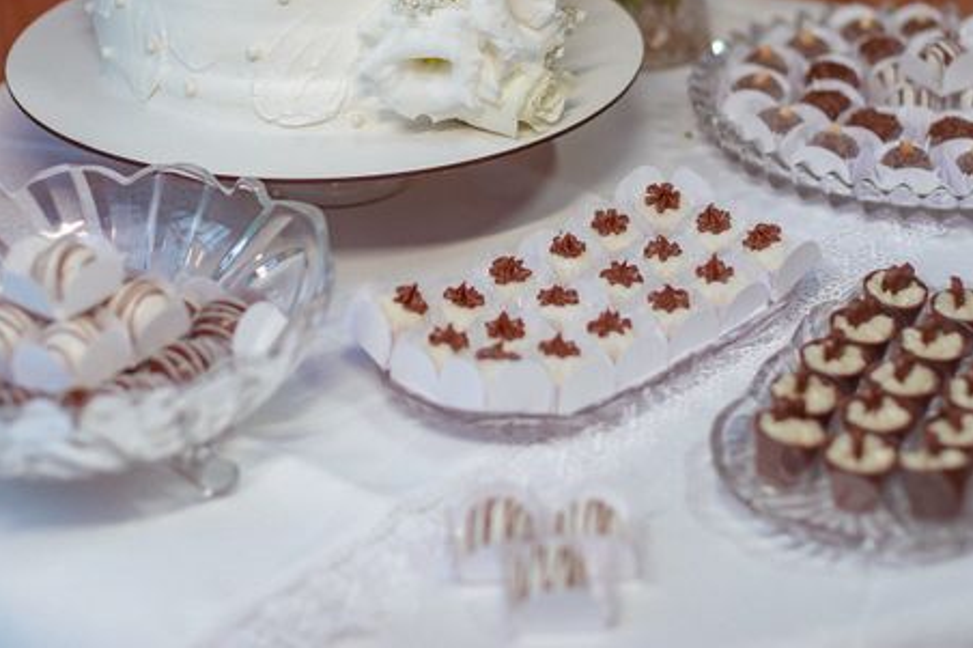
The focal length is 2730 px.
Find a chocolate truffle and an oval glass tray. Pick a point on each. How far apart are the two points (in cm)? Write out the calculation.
Chocolate truffle: at (784, 442), depth ≈ 112.2 cm
Oval glass tray: at (896, 517), depth ≈ 110.6 cm
Offset in the image plane ≈ 5.2 cm
Depth offset = 112.2 − 110.6 = 1.6 cm
Distance = √(offset in the image plane² + depth offset²) = √(5.2² + 1.6²) = 5.4 cm
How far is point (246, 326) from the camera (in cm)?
118.7
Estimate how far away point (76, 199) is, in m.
1.303
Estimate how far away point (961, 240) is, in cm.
134.6
